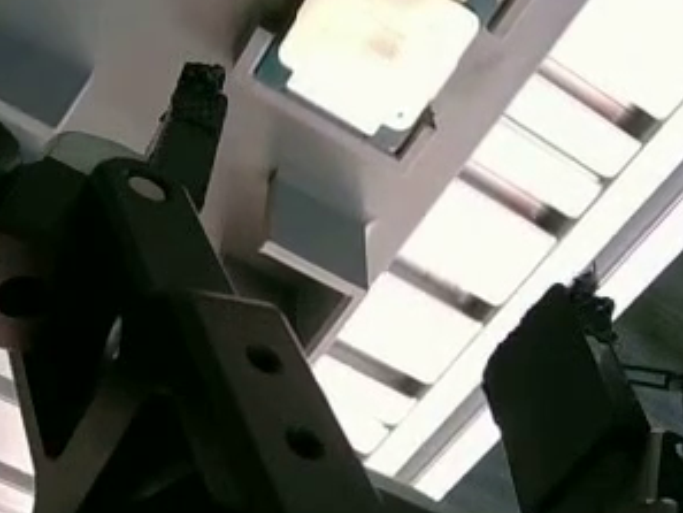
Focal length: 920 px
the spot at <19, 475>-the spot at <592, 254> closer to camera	The spot at <592, 254>.
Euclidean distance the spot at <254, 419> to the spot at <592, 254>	24 centimeters.
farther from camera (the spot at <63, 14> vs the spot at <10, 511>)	The spot at <10, 511>.
